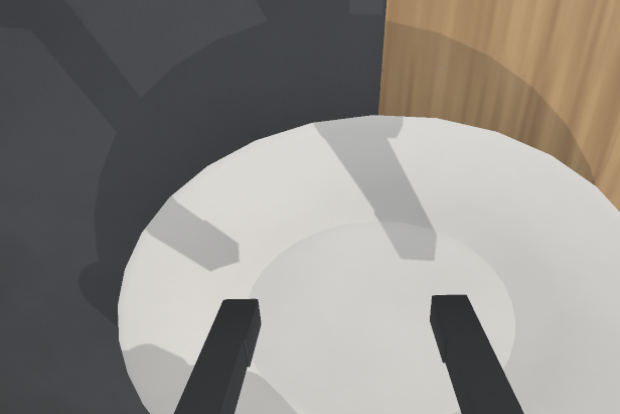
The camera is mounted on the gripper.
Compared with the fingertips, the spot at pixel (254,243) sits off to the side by 1.5 inches to the left.
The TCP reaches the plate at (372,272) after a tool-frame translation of 0.5 inches to the right, 0.2 inches up and 0.7 inches forward.
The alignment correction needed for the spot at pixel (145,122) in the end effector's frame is 3.1 inches to the left and 2.7 inches up.
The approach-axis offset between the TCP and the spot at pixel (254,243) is 0.6 inches.
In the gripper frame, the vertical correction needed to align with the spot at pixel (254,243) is 0.8 inches up.
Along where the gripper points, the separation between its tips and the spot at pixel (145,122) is 1.1 inches.
